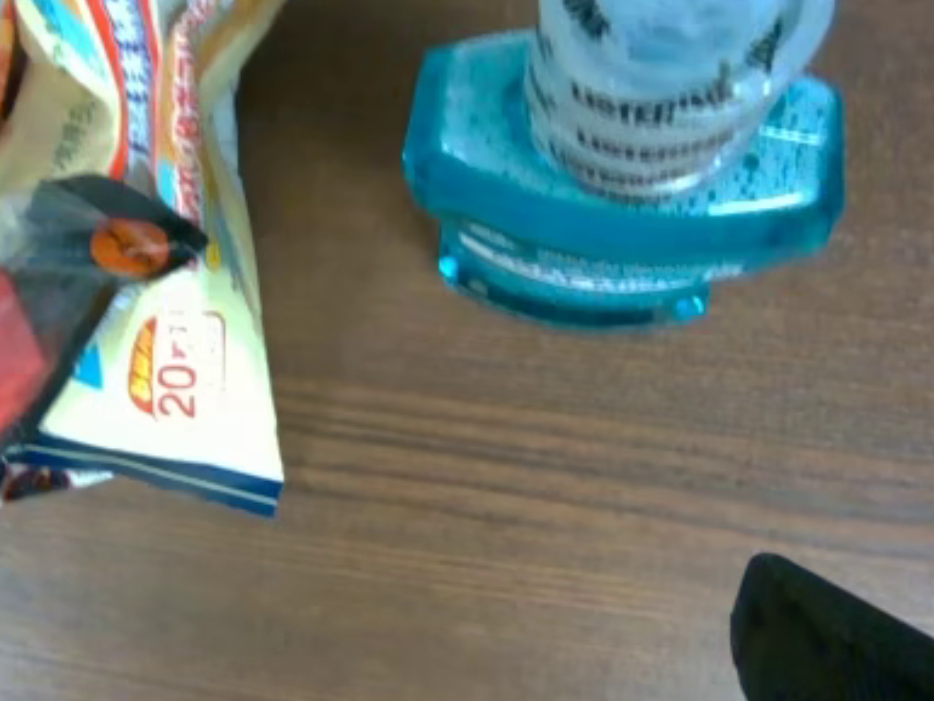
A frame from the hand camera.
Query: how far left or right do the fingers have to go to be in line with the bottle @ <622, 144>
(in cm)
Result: The left/right gap between the gripper fingers and the bottle @ <622, 144> measures 3.2 cm to the right.
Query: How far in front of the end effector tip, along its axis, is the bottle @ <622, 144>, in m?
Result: Projected onto the approach axis, the distance from the fingertips to the bottle @ <622, 144> comes to 0.022 m.
